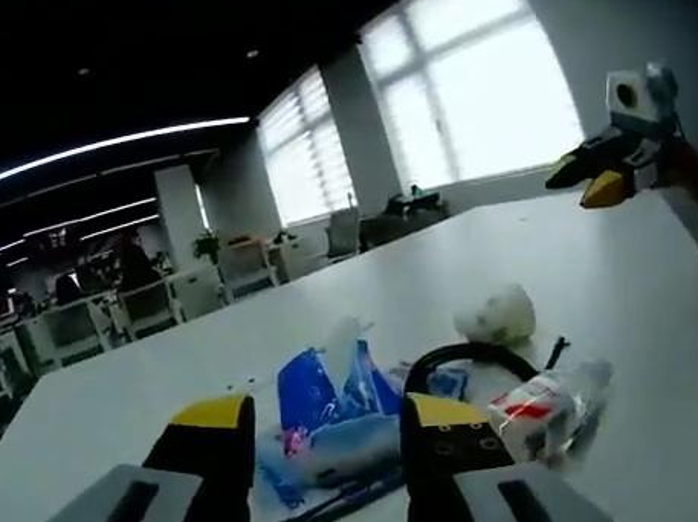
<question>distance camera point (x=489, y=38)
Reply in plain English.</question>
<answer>Estimated at 1.85 m.</answer>
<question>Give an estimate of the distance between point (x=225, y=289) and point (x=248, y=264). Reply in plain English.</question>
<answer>About 0.32 m.</answer>
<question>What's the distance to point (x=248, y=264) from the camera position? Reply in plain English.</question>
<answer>2.93 m.</answer>
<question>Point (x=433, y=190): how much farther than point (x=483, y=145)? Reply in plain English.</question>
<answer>by 0.44 m</answer>
